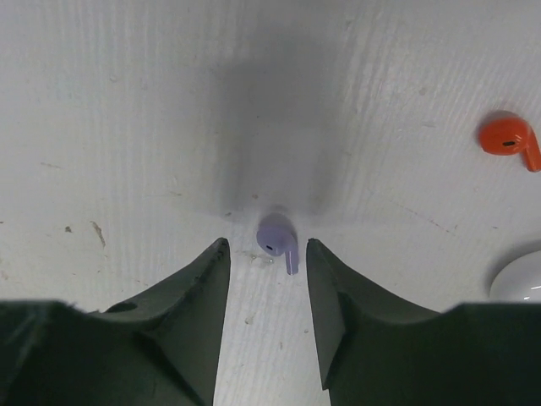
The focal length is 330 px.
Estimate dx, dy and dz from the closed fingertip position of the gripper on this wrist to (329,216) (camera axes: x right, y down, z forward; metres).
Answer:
(0.029, -0.012, 0.009)

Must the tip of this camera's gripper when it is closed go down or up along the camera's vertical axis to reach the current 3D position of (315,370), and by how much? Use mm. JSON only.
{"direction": "down", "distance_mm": 93}

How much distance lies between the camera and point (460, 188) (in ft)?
0.483

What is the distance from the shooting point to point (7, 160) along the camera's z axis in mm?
151

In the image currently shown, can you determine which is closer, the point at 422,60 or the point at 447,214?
the point at 422,60

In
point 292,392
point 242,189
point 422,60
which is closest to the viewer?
point 422,60

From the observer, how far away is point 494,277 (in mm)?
173

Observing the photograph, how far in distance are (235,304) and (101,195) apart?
0.306 ft

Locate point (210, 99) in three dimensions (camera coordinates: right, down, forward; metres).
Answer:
(-0.025, -0.043, 0.133)

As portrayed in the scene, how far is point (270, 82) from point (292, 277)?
0.335ft

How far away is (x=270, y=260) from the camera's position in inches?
6.84

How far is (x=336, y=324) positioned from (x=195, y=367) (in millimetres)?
36

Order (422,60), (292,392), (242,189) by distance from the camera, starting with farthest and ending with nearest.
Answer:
(292,392)
(242,189)
(422,60)

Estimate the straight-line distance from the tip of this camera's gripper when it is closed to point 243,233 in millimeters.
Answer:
21

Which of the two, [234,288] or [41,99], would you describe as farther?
[234,288]

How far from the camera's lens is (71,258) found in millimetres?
180

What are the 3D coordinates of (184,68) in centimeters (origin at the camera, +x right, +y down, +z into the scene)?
(-3.4, -5.3, 12.7)

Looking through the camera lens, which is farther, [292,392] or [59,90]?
[292,392]

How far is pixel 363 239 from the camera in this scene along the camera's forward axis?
6.47 inches

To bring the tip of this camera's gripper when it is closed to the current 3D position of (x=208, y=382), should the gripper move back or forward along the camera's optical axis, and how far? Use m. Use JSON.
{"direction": "back", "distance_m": 0.052}

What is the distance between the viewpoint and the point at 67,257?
18.0 centimetres

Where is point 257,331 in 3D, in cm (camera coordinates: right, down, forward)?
(-0.9, 7.8, 20.3)

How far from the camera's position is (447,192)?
5.85 inches

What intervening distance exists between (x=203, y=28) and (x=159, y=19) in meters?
0.016

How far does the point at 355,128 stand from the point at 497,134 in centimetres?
5.4

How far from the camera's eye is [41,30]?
0.123 m

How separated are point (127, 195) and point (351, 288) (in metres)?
0.118
